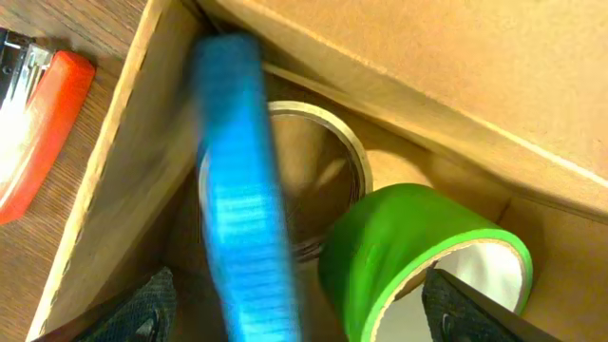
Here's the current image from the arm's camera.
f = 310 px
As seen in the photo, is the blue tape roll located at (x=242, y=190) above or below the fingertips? The blue tape roll located at (x=242, y=190) appears above the fingertips in the photo.
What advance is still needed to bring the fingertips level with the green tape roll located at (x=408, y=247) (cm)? 2.5 cm along the approach axis.
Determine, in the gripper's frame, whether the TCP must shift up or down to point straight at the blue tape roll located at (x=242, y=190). Go up.
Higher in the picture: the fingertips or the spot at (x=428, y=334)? In the picture, the fingertips appear higher than the spot at (x=428, y=334).
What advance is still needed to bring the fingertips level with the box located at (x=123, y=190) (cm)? 1.5 cm along the approach axis.
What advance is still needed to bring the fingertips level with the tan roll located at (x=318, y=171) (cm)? 9.3 cm along the approach axis.
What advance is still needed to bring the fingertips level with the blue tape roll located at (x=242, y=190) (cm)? 1.6 cm along the approach axis.
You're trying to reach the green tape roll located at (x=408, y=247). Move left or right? Right!
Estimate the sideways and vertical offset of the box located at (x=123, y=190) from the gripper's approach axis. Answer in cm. It's 5.7 cm to the left and 2.4 cm up.
